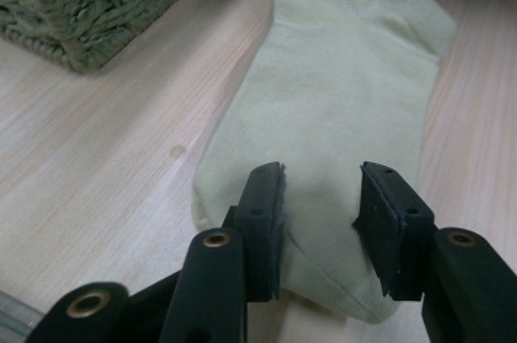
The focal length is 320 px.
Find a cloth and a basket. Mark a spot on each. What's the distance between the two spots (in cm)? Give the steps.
Cloth: pixel (324, 114), depth ≈ 13.1 cm
Basket: pixel (76, 26), depth ≈ 11.6 cm
Gap in the image plane ≈ 9.8 cm
Depth gap = 13.1 - 11.6 = 1.5 cm
Total distance = √(gap in the image plane² + depth gap²) = √(9.8² + 1.5²) = 9.9 cm
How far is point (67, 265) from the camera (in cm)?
10.0
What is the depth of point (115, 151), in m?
0.120
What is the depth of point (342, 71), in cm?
15.0
